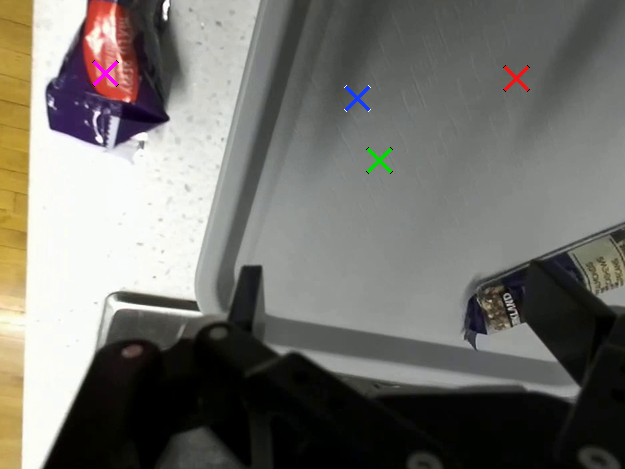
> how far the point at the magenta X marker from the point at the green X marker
In the real scene, the point at the magenta X marker and the point at the green X marker are separated by 12.8 centimeters, point to point.
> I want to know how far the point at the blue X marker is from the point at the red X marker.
The distance of the point at the blue X marker from the point at the red X marker is about 7.3 centimeters.
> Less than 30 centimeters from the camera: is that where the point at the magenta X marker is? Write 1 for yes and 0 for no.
1
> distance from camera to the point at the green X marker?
The depth at the point at the green X marker is 24.1 centimeters.
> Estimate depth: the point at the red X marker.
Looking through the camera, the point at the red X marker is about 22.3 centimeters away.
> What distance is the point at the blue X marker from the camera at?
The point at the blue X marker sits 22.1 centimeters from the camera.
